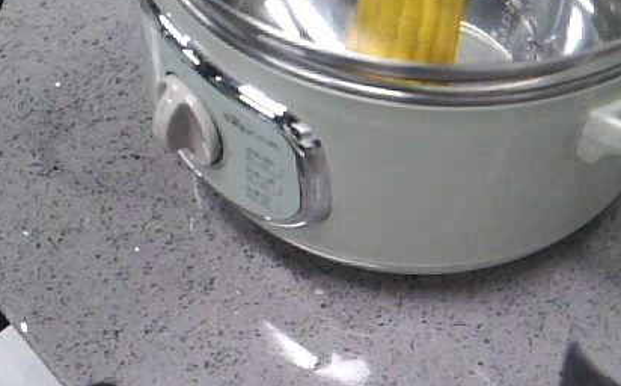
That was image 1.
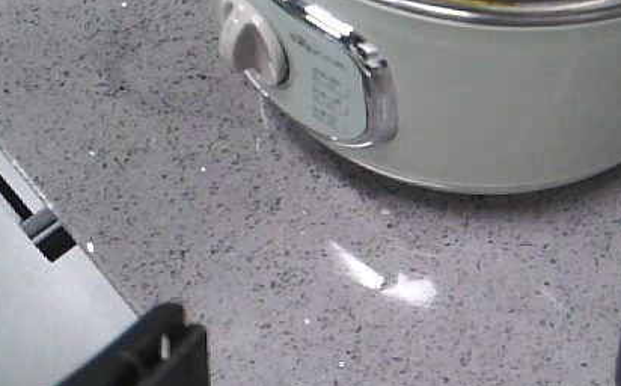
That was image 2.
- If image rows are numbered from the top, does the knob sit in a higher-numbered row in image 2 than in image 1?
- no
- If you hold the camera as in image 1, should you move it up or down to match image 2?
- down
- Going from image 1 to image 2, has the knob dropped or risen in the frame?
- risen
